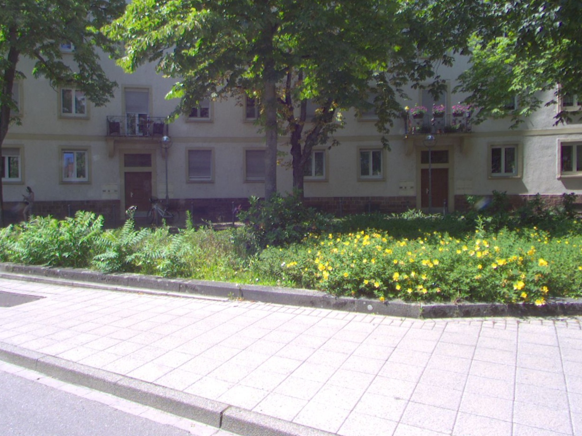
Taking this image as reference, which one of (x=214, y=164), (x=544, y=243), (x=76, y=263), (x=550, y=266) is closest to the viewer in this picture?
(x=550, y=266)

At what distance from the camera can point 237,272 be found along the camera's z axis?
753cm

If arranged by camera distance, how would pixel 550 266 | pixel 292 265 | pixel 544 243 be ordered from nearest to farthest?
1. pixel 550 266
2. pixel 292 265
3. pixel 544 243

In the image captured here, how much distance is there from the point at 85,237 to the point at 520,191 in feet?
72.9

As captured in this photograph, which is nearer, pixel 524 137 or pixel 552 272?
pixel 552 272

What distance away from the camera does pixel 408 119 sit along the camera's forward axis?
949 inches

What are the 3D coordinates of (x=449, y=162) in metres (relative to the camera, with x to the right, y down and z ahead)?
(7.96, -2.76, 24.84)

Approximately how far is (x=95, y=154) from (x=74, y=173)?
1378 millimetres

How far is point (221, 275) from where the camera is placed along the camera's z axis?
23.4ft

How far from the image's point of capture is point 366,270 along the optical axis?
5.73 metres

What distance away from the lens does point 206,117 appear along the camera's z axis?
77.4 feet

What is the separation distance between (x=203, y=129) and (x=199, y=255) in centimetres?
1603

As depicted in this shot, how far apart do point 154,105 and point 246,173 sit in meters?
5.79

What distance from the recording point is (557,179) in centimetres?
2405

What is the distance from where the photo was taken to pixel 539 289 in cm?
516

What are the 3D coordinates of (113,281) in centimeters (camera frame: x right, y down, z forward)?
(-276, 96, 691)

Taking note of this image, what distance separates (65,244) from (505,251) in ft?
23.4

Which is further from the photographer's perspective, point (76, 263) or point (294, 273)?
point (76, 263)

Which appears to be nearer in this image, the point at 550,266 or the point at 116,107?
the point at 550,266

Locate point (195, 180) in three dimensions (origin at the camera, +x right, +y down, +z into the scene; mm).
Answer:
(-4997, -1873, 23590)

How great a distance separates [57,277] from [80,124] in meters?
16.0

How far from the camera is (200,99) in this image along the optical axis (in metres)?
8.94

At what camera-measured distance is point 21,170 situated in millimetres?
20140
